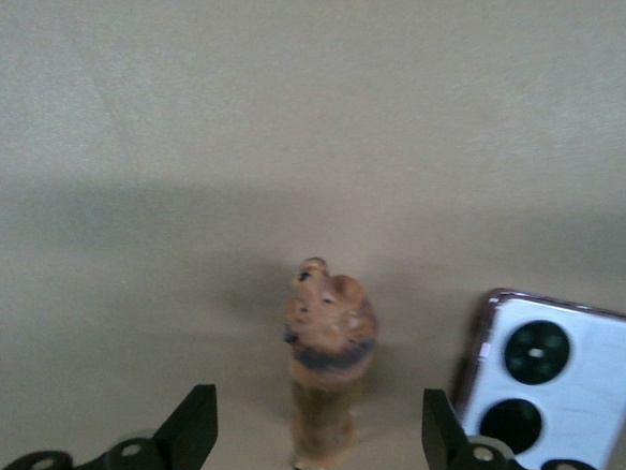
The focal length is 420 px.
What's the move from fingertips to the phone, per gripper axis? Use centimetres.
right: 10.4 cm, up: 0.4 cm and forward: 2.7 cm
